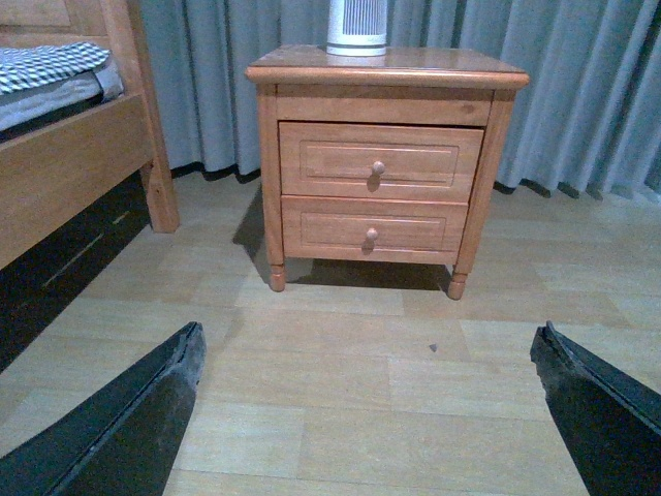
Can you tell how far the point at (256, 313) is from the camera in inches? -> 34.8 inches from the camera.
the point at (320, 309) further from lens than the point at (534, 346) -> yes
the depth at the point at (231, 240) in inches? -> About 45.3 inches from the camera.
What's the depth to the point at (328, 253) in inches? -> It's roughly 33.0 inches from the lens.
